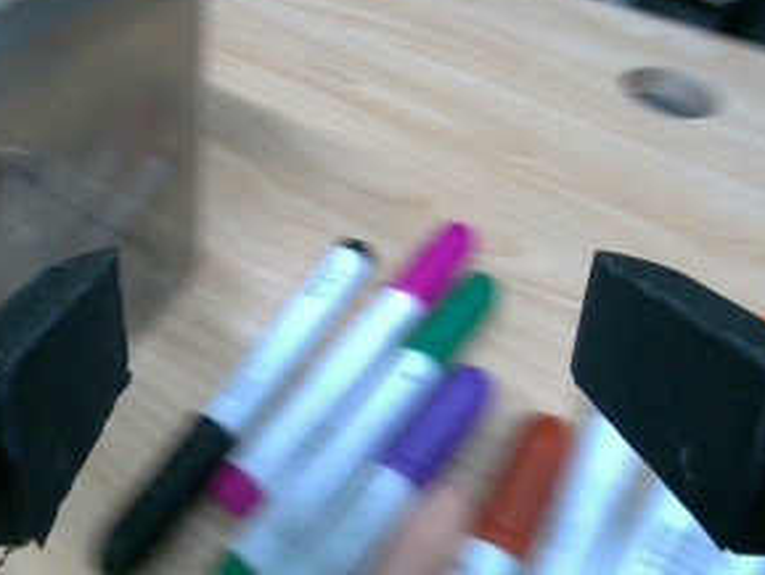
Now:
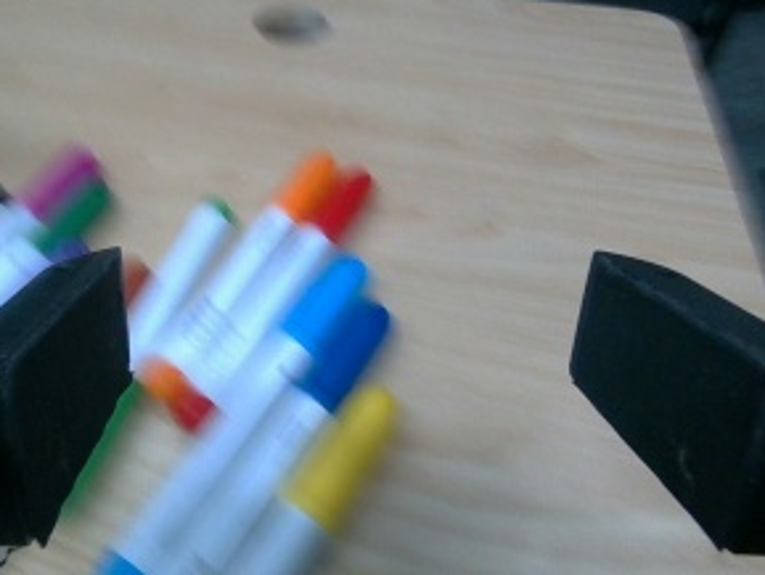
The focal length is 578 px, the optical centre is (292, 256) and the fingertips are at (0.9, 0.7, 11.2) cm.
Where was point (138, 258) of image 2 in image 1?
[547, 406]
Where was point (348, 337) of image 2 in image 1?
out of view
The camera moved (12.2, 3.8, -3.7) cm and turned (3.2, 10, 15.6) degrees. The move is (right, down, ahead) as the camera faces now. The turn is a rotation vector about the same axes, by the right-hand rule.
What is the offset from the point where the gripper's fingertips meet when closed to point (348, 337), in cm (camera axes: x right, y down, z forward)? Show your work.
Match in image 1: out of view, so can't triangulate
Depth by eye: about 19.6 cm
Right of the camera = (x - centre x) * depth / focal length = (348 - 292) * 19.6 / 578 = 1.9 cm
Down from the camera = (y - centre y) * depth / focal length = (337 - 256) * 19.6 / 578 = 2.7 cm
Offset = (right, down, depth) - fingertips = (1.9, 2.7, 19.6) - (0.9, 0.7, 11.2) = (1.0, 2.0, 8.4) cm
Is that point where the fingertips would close? no
